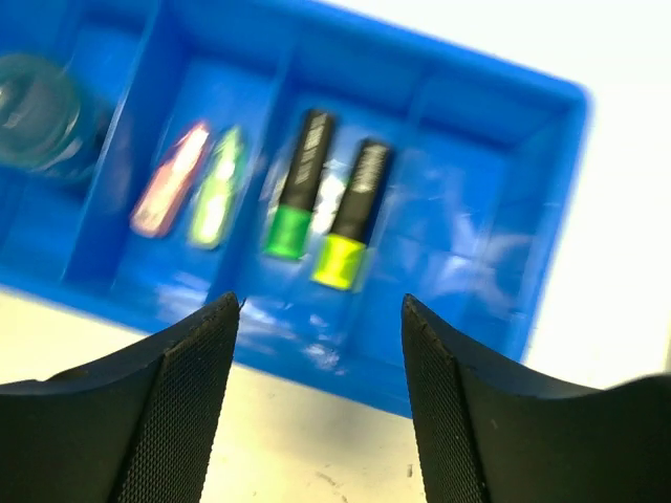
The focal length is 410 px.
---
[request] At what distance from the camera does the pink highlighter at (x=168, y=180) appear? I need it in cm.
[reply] 27.7
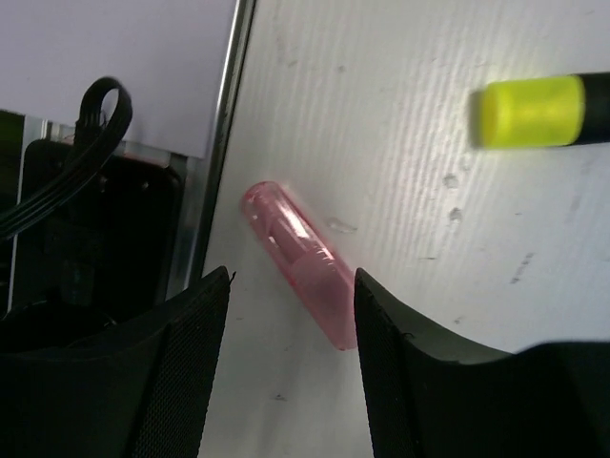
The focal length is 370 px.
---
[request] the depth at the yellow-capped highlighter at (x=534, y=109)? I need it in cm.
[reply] 14.0
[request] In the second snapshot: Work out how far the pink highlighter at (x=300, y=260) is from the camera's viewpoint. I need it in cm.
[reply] 16.5
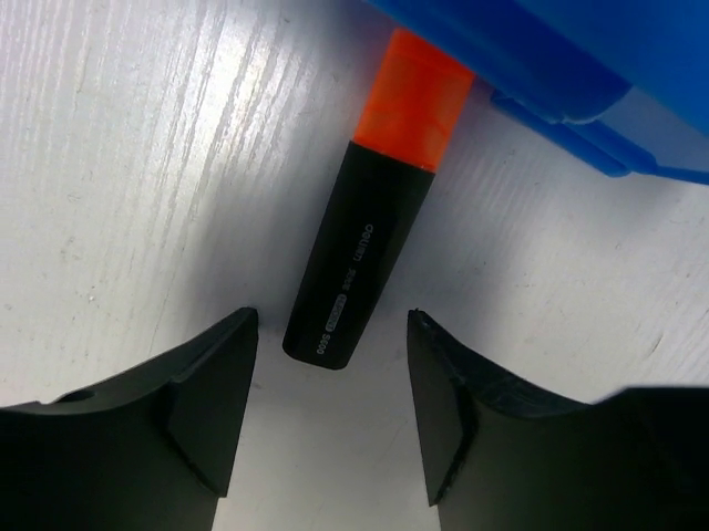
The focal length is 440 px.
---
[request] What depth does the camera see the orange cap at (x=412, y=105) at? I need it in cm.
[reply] 11.6
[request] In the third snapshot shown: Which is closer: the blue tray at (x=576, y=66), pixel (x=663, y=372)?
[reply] blue tray at (x=576, y=66)
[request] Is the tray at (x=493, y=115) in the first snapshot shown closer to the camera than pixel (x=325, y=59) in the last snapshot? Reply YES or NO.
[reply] NO
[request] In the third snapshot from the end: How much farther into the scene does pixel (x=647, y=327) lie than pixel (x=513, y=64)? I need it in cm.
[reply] 8.1
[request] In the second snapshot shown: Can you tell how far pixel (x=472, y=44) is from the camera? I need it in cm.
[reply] 14.9
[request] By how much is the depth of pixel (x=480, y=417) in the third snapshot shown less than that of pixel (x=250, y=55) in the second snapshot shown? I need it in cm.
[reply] 8.9
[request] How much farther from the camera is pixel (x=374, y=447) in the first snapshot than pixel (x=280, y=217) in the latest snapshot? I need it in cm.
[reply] 15.1
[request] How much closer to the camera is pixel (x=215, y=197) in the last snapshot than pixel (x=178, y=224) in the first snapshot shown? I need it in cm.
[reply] 15.3
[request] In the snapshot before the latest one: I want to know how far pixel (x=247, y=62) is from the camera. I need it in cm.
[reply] 15.7
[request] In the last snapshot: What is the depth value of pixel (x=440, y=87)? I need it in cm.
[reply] 11.5
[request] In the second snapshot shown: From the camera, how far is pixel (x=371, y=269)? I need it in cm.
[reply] 16.9
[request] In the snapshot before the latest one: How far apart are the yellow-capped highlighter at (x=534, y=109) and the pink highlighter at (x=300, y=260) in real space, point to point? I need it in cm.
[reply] 10.9
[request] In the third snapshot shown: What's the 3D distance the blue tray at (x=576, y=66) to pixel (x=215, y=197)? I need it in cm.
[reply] 10.5
